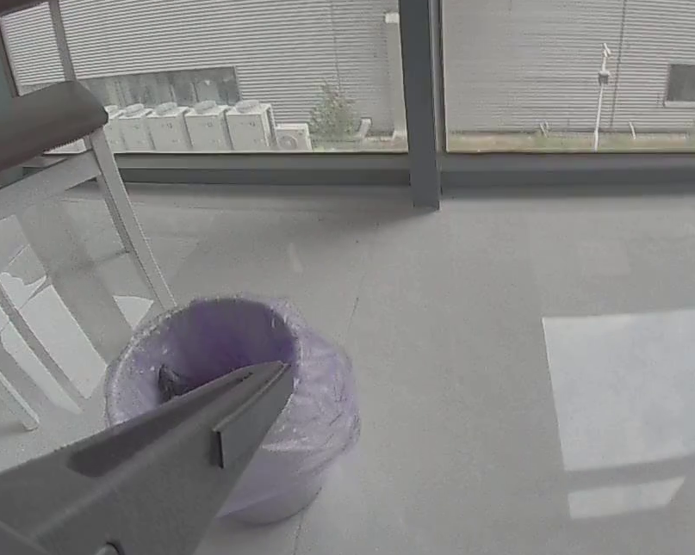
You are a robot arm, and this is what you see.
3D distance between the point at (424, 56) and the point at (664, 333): 68.3 centimeters
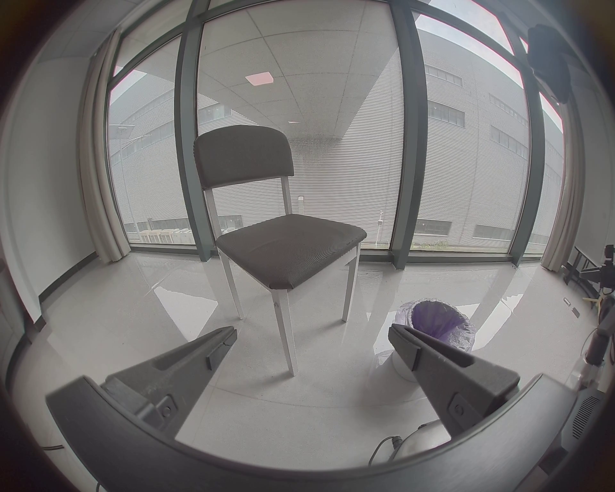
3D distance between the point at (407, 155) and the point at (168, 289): 165.4 centimeters
